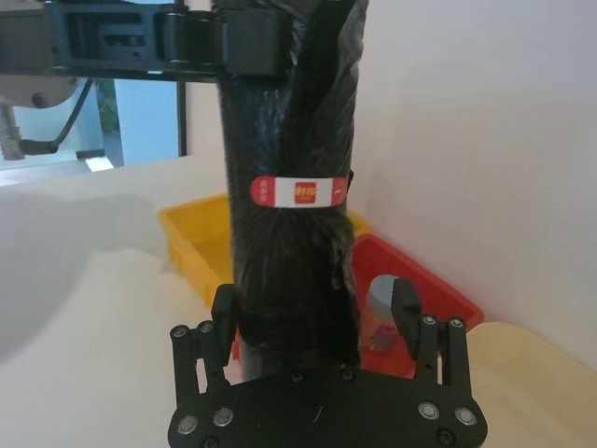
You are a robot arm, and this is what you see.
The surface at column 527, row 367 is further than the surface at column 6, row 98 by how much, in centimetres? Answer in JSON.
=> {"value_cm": 19.6}
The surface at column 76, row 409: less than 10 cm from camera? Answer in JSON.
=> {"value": false}
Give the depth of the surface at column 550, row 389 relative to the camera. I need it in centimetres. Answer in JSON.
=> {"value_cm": 36.7}
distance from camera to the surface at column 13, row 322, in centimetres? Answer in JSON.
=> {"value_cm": 39.7}
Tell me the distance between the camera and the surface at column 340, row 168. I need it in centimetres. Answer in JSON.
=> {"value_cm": 14.0}
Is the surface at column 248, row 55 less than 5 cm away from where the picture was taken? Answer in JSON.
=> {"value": false}
